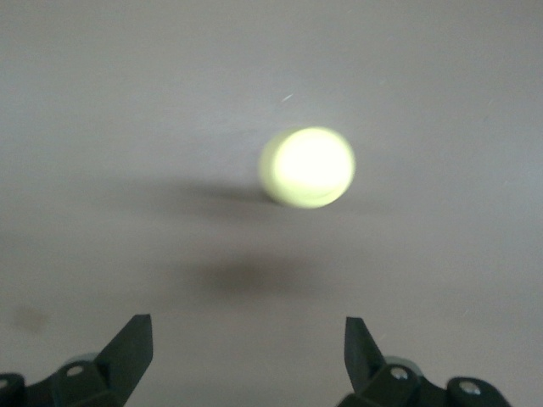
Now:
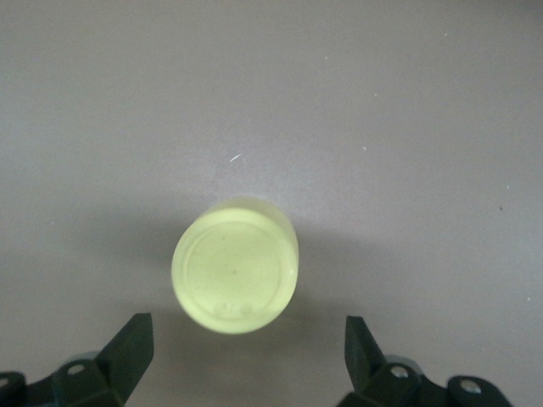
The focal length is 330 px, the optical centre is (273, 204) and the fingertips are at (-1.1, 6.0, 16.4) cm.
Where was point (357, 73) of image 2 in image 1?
[374, 20]
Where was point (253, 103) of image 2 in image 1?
[297, 52]
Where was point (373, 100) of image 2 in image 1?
[388, 42]
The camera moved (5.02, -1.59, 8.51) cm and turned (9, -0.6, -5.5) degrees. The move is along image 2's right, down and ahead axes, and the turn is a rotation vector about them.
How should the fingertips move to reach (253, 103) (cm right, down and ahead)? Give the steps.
In image 1: (297, 52)
Lens distortion: small
Without the rotation = (297, 52) rotated by (-9, 0.6, 5.5) degrees = (310, 114)
Parallax in x = 310 − 253 = 57 px
Pixels from centre = 310 − 273 = 37 px
Depth = (focal length × move right − pixels from centre × move ahead) ÷ parallax = (330 × 5.02 − 37 × 8.51) ÷ 57 = (1656.6 − 314.87) ÷ 57 = 1341.73 ÷ 57 = 23.5 cm
Right of the camera = (x − centre x) × depth ÷ focal length = (253 − 273) × 23.5 ÷ 330 = -1.4 cm
Down from the camera = (y − centre y) × depth ÷ focal length = (103 − 204) × 23.5 ÷ 330 = -7.2 cm
Offset = (right, down, depth) − fingertips = (-1.4, -7.2, 23.5) − (-1.1, 6.0, 16.4) = (-0.3, -13.2, 7.1) cm
Between the fingers? no
